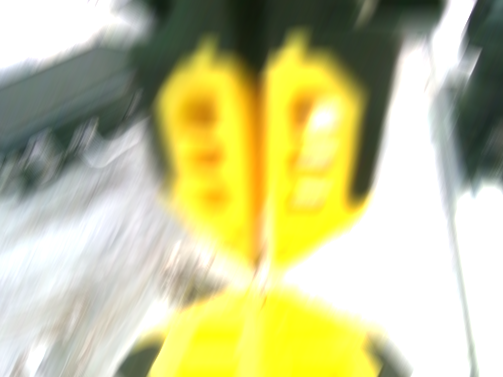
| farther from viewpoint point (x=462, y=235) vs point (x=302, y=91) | Point (x=462, y=235). |
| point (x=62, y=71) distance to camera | 45.0 centimeters. |
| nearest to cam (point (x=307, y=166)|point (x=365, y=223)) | Point (x=307, y=166). |
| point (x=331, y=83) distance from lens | 6.2 centimeters. |
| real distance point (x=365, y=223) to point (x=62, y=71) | 46.8 centimeters. |
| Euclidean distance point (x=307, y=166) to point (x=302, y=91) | 2.0 centimeters. |
